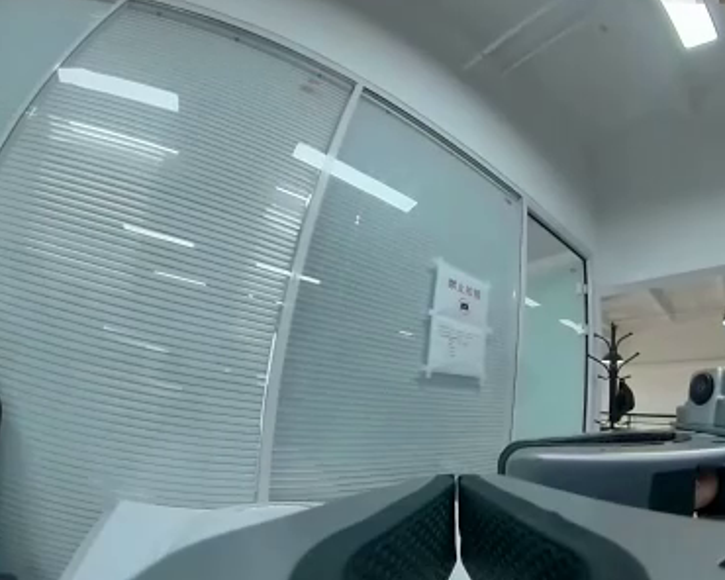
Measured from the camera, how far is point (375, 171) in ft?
3.715

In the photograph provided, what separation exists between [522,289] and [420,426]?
887 millimetres

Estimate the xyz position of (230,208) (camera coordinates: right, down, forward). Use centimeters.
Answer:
(-39.5, -24.1, 89.0)

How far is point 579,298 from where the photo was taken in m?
1.717

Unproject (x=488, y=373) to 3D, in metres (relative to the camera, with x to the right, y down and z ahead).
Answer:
(0.540, 0.363, 1.166)

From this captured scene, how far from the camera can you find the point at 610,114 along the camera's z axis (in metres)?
1.720

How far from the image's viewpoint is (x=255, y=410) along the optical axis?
800 millimetres

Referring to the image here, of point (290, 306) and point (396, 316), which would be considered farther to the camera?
point (396, 316)

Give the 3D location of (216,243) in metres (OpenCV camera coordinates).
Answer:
(-0.417, -0.134, 0.856)

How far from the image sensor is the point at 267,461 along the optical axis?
30.09 inches

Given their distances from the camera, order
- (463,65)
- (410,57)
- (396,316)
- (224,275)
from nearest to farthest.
(224,275) < (396,316) < (410,57) < (463,65)

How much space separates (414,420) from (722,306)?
3949 mm

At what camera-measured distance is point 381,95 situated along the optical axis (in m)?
1.202

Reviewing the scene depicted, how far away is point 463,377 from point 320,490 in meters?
0.682

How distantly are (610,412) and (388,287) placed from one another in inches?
65.36

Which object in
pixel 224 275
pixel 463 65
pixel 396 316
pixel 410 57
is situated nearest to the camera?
pixel 224 275

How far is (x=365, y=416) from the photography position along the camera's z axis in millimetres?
918

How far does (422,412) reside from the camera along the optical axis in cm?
99.9

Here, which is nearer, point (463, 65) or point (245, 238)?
point (245, 238)

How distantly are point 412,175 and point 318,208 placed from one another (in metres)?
0.451

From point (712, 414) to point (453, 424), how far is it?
43.17 inches

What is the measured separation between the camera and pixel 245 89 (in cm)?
97.6
